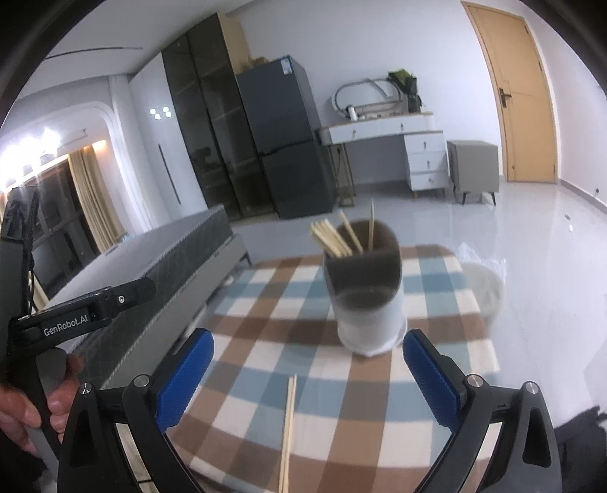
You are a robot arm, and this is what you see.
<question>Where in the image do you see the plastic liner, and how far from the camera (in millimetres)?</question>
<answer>column 484, row 288, 555 millimeters</answer>
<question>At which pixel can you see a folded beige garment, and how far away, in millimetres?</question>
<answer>No folded beige garment in this image.</answer>
